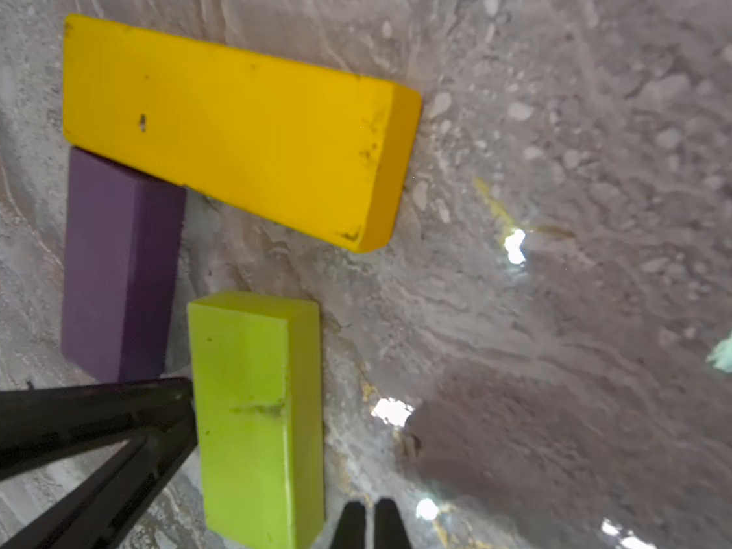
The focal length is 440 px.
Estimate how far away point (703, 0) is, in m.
0.07
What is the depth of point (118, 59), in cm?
10.1
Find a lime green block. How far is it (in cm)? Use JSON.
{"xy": [254, 335], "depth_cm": 10.0}
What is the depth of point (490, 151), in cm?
8.5
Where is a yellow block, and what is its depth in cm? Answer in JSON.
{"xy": [288, 137], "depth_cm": 8.5}
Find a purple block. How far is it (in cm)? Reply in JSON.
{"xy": [124, 208], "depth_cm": 11.0}
